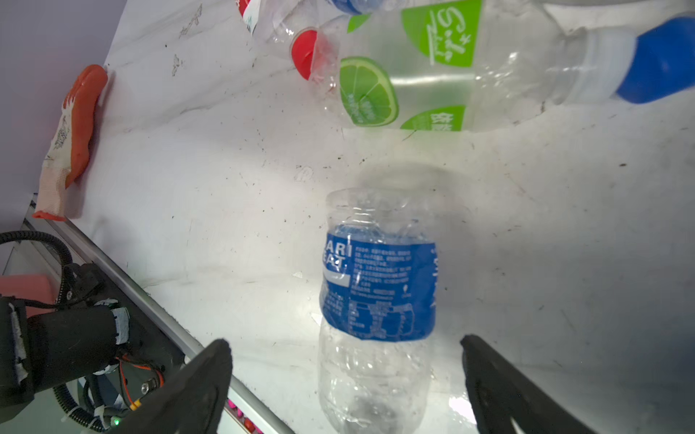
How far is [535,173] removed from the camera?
15.2 cm

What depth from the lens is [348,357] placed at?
0.418 ft

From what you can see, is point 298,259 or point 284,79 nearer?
point 298,259

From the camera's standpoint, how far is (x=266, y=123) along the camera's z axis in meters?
0.237

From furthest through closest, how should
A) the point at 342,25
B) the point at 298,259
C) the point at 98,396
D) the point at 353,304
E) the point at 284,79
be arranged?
the point at 98,396
the point at 284,79
the point at 298,259
the point at 342,25
the point at 353,304

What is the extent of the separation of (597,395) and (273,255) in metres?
0.220

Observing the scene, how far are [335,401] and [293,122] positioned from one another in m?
0.200

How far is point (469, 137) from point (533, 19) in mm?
65

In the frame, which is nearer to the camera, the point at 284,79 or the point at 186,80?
the point at 284,79

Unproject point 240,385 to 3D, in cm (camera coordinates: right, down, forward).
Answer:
(-8.9, 14.2, 21.0)

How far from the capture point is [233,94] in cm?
26.0

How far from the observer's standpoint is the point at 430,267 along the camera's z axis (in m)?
0.129

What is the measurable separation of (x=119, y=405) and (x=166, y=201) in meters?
0.208

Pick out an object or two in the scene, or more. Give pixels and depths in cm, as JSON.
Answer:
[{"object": "Pocari Sweat bottle", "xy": [375, 296], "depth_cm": 11.9}]

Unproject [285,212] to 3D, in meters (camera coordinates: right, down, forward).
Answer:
(-0.052, 0.002, 0.215)

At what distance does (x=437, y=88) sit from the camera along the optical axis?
129 mm

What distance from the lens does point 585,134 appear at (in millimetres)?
146

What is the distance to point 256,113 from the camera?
0.800 feet
